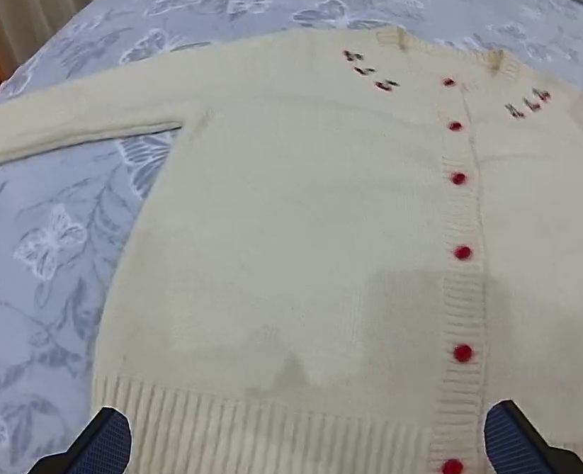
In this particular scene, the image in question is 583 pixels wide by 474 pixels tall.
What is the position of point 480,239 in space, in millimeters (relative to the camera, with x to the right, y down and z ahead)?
(155, -1, 336)

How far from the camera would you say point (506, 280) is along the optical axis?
310 millimetres

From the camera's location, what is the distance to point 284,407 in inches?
10.21

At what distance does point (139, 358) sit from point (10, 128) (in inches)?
14.46

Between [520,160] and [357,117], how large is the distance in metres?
0.17

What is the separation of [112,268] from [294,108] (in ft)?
0.80

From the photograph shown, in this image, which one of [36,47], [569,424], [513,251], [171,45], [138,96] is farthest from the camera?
[36,47]

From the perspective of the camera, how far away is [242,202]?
14.22 inches

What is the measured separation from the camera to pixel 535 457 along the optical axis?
0.07 metres

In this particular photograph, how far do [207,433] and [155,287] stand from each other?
11.6 centimetres

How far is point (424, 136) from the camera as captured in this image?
0.41 m

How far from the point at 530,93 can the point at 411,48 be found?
16.6 cm

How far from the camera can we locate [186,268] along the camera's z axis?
0.32 metres

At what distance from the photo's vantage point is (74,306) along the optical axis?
0.30 meters

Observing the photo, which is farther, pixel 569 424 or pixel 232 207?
pixel 232 207

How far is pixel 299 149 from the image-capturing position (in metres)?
0.40

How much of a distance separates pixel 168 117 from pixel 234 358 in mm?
274

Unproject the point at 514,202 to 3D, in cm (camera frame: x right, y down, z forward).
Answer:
(20.3, -3.5, 36.2)

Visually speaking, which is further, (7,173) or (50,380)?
(7,173)

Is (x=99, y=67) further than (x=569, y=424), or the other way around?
(x=99, y=67)

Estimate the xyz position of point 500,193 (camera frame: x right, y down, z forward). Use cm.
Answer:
(19.1, -4.3, 36.9)

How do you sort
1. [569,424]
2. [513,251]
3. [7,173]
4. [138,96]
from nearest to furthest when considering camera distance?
[569,424] → [513,251] → [7,173] → [138,96]

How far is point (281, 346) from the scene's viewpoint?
285 millimetres
